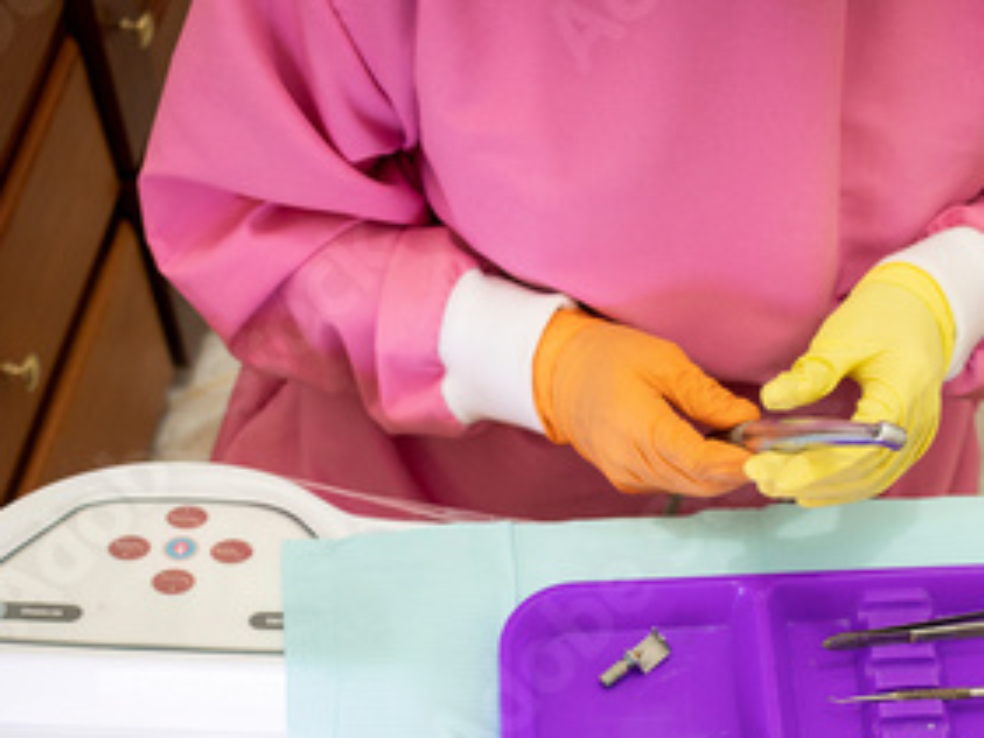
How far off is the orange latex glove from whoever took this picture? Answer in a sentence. In this image, the depth of the orange latex glove is roughly 111.3 centimetres.
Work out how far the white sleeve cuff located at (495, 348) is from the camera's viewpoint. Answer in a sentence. The image puts the white sleeve cuff located at (495, 348) at a depth of 114.1 centimetres.
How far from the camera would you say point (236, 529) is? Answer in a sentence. The camera sees point (236, 529) at a depth of 112.6 centimetres.
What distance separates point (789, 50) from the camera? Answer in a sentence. Measured from the camera, point (789, 50) is 108.7 centimetres away.
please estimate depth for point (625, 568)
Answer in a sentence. The camera sees point (625, 568) at a depth of 111.7 centimetres.
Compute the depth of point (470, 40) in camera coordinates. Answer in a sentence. From where the picture was taken, point (470, 40) is about 108.5 centimetres away.
